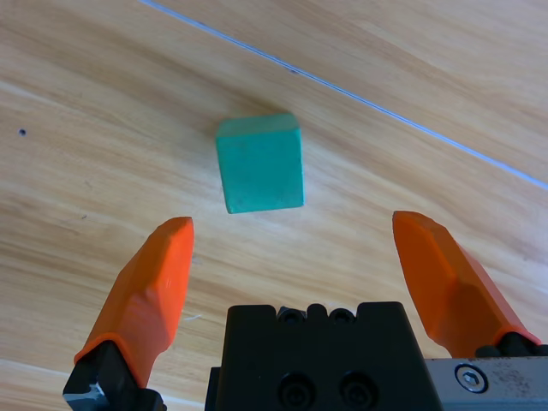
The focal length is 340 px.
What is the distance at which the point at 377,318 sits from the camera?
7.7 cm

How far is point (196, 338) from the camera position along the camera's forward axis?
0.863 ft

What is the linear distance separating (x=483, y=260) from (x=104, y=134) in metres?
0.267

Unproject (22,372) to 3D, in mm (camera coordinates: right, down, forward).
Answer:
(-203, 133, 270)

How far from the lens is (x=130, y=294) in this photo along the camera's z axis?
3.70 inches

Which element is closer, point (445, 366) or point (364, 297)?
point (445, 366)

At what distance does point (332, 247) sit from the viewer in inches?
9.11

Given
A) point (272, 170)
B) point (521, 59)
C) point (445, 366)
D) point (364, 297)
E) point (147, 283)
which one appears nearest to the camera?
point (445, 366)

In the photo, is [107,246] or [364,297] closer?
[107,246]

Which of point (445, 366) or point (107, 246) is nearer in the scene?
point (445, 366)

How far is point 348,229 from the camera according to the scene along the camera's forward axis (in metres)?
0.226

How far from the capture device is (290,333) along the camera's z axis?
0.243 ft

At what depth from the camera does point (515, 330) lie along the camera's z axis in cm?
8.2

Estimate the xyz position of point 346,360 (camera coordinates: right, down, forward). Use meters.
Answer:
(0.015, 0.030, 0.067)

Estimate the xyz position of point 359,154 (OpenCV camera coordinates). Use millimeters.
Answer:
(52, -32, 203)

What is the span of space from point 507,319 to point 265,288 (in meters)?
0.176

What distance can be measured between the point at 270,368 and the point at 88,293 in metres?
0.218

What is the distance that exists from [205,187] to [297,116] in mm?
70

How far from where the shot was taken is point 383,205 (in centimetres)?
21.9

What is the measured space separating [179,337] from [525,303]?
27.4 cm

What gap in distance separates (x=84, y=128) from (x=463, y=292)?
0.198 m

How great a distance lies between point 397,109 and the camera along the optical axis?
0.630 ft

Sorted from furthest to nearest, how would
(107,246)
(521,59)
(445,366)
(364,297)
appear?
(364,297)
(107,246)
(521,59)
(445,366)
